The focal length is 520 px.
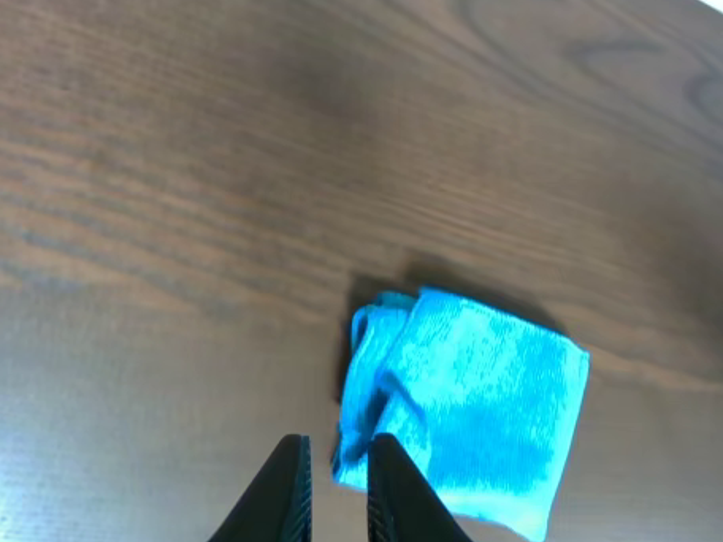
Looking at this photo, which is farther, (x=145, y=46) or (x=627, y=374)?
(x=627, y=374)

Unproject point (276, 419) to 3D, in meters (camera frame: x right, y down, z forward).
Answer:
(-0.047, 0.082, 0.283)

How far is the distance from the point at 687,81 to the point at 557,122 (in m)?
0.163

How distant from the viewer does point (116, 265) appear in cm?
25.7

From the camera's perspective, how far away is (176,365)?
10.41 inches

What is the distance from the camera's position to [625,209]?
0.412 m

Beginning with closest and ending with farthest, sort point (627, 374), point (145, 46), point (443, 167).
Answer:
point (145, 46), point (443, 167), point (627, 374)

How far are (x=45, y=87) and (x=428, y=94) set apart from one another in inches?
8.98

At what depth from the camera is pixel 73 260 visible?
0.249 meters

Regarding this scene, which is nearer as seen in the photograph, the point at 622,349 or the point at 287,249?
the point at 287,249

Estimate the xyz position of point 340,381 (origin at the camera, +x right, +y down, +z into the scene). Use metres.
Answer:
(-0.013, 0.064, 0.301)

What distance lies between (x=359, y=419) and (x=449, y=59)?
0.809ft

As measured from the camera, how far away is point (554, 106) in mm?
393

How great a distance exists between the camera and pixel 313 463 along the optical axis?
0.289m

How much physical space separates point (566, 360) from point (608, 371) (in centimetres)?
9.1

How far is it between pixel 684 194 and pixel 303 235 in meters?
0.337

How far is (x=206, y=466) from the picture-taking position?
265 mm

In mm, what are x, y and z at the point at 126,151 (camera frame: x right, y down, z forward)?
(-125, -63, 265)

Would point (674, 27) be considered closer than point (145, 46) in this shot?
No

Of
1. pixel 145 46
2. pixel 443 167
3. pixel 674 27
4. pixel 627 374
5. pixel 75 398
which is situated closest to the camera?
pixel 75 398

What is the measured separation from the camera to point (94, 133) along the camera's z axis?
259 mm

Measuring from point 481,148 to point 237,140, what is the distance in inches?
6.65

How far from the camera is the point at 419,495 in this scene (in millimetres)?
69
